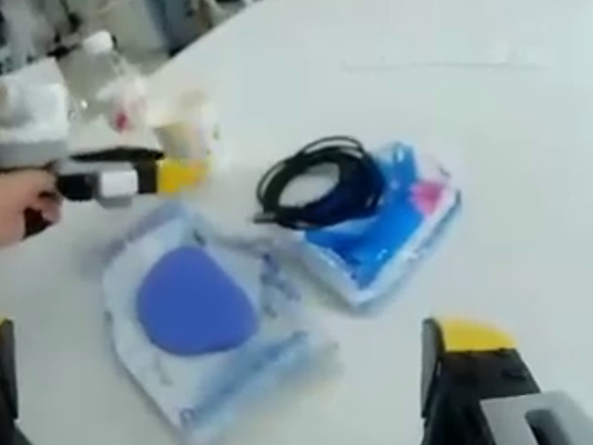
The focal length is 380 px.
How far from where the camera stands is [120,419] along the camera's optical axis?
20.9 centimetres

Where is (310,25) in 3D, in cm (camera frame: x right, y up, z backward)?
(4.4, 40.8, -72.2)

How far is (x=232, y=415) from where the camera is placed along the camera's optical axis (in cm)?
18.6

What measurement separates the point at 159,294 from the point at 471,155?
292 millimetres

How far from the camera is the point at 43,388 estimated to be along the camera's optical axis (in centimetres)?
22.8

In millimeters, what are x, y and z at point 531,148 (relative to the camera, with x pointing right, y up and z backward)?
(227, 57, -305)

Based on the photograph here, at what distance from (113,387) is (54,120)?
212mm

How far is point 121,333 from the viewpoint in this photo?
9.74 inches

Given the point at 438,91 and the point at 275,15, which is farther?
the point at 275,15

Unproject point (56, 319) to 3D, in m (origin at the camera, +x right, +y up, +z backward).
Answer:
(-0.206, -0.096, -0.281)

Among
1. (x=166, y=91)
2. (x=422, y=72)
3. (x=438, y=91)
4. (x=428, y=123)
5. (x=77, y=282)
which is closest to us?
(x=77, y=282)

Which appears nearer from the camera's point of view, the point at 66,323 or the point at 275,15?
the point at 66,323

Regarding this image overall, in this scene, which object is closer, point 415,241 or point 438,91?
point 415,241

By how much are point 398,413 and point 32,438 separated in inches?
9.63

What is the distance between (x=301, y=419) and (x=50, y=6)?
17.035 feet

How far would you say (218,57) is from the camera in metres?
0.707

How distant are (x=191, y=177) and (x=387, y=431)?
267 mm

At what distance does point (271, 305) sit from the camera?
25.2 cm

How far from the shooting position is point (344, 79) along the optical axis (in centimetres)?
49.2

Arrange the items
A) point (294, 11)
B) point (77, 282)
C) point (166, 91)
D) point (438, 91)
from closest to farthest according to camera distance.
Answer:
point (77, 282)
point (438, 91)
point (166, 91)
point (294, 11)

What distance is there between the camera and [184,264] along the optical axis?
29.2 centimetres

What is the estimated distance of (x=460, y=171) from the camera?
1.022 ft

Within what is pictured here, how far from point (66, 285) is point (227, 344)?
0.191 meters
